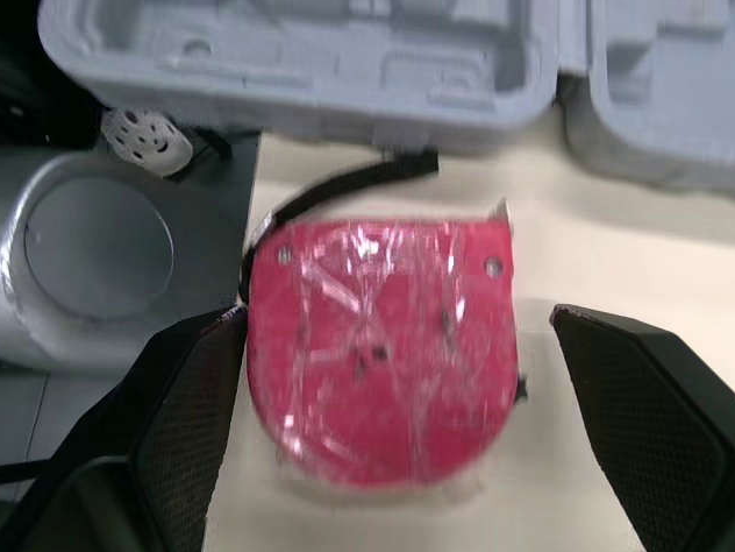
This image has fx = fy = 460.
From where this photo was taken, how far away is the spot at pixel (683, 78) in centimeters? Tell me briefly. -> Somewhere near 12.6 centimeters.
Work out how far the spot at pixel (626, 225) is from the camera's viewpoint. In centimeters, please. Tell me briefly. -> It's roughly 12.2 centimeters from the lens.
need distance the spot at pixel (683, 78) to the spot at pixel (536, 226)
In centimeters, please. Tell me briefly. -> Roughly 6.1 centimeters in a straight line.
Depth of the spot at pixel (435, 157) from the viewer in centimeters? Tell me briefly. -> 11.9 centimeters or so.
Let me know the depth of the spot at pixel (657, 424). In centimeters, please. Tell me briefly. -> Maybe 6.6 centimeters.
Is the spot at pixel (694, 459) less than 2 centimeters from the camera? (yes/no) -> No
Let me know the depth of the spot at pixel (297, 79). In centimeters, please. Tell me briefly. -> Roughly 10.3 centimeters.
